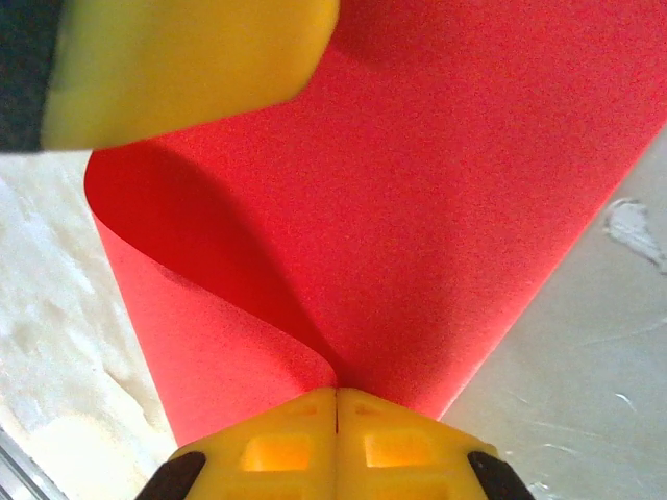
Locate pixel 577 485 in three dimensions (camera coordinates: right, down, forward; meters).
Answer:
(0.045, 0.043, 0.075)

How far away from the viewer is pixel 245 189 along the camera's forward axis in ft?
0.29

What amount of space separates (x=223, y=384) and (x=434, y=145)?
3.16 inches

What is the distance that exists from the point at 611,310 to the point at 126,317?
0.12 metres

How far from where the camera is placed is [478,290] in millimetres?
72

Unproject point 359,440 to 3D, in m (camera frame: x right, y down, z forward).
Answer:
(0.004, 0.031, 0.068)

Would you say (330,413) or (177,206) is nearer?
(330,413)

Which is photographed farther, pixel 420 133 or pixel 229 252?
pixel 229 252

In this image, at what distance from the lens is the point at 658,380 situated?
6.5 centimetres

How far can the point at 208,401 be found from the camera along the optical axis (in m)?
0.11

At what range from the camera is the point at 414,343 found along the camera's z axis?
80mm

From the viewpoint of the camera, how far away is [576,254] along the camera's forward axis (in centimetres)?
6.6

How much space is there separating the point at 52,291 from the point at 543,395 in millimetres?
149

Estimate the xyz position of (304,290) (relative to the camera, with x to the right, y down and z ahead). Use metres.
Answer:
(-0.006, 0.008, 0.089)

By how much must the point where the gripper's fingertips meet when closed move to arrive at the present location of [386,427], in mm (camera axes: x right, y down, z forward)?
(9, -5, -22)

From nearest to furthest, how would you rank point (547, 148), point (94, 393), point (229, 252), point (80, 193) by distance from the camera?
point (547, 148) → point (229, 252) → point (80, 193) → point (94, 393)

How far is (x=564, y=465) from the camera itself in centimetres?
7.5

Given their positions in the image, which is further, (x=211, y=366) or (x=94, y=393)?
(x=94, y=393)

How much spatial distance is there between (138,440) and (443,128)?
0.14 meters

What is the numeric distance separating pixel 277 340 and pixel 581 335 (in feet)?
0.20

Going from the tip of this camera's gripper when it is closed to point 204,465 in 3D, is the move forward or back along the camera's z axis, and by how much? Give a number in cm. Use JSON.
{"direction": "back", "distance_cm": 3.2}

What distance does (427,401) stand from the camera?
0.270 ft

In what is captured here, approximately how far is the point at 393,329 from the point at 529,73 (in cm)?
5.0

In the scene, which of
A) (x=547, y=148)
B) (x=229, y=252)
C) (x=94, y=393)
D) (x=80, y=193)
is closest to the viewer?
(x=547, y=148)

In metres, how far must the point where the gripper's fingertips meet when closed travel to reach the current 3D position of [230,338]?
0.03

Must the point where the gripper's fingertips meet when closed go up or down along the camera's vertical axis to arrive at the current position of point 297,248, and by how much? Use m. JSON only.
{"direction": "up", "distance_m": 0.037}

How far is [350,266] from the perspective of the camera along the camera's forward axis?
8.2 centimetres
